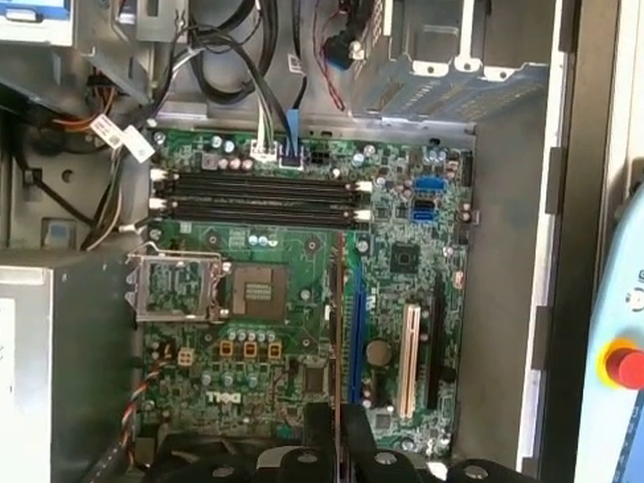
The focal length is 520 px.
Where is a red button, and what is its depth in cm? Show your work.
Location: (631, 365)
Endpoints: (630, 348), (630, 388)
Size in the image = 388 - 348 = 40 px
Actual size ≈ 2.8 cm
Distance from the camera = focal length × actual size / size in the image = 520 × 2.8 / 40 = 36.4 cm
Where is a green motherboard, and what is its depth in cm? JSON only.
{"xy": [340, 242], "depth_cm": 39.4}
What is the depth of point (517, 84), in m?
0.28
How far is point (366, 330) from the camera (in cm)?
40.3
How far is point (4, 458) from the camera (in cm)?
25.7
